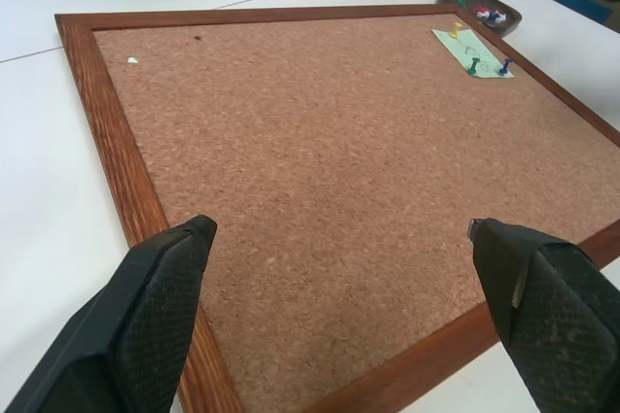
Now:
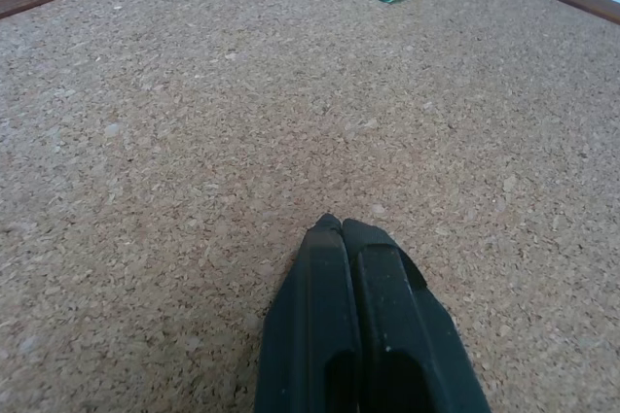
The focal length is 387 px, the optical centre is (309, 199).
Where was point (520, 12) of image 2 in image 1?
[544, 105]
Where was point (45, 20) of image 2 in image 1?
[307, 27]
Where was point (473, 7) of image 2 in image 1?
[518, 94]
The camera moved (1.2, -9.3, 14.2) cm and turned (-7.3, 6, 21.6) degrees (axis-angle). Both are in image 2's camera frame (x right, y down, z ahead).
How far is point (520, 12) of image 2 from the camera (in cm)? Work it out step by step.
Match in image 1: (544, 105)
Lens distortion: small
Without the rotation = (544, 105) rotated by (7.3, -6, -21.6) degrees = (444, -16)
Shift in x = 444 − 520 = -76 px
Pixels from centre = 444 − 309 = 135 px
Depth = (focal length × move right − pixels from centre × move ahead) / shift = (387 × 1.2 − 135 × 14.2) / (-76) = (464.4 − 1917) / (-76) = -1452.6 / (-76) = 19.1 cm
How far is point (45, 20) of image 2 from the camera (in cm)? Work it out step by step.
Match in image 1: (307, 27)
Lens distortion: small
Without the rotation = (307, 27) rotated by (7.3, -6, -21.6) degrees = (187, -16)
Shift in x = 187 − 45 = 142 px
Pixels from centre = 187 − 309 = -122 px
Depth = (focal length × move right − pixels from centre × move ahead) / shift = (387 × 1.2 − (-122) × 14.2) / 142 = (464.4 − (-1732.4)) / 142 = 2196.8 / 142 = 15.5 cm
